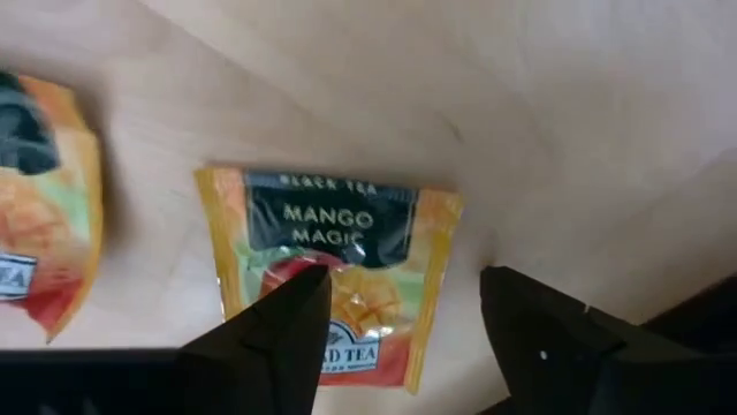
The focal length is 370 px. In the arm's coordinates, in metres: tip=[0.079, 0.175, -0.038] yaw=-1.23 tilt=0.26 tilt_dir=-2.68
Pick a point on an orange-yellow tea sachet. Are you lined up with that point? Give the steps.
Orange-yellow tea sachet: pixel (293, 220)
Where the gripper would land: (406, 272)
Error right in the image ~ -0.031 m
Error up in the image ~ 0.020 m
Image right, in the arm's axes = (cos(yaw), sin(yaw)) = (cos(-1.23), sin(-1.23)) = (0.334, -0.942)
Image up, in the arm's axes = (-sin(yaw), cos(yaw)) = (0.942, 0.334)
Move = error right * image right + error up * image up = -0.031 * (0.334, -0.942) + 0.020 * (0.942, 0.334) = (0.008, 0.036) m
Target = tip + move = (0.079, 0.175) + (0.008, 0.036) = (0.087, 0.211) m
Distance to move = sqrt(0.008**2 + 0.036**2) = 0.037 m
Lined up (within 0.02 m)? 0.037 >= 0.02, so no
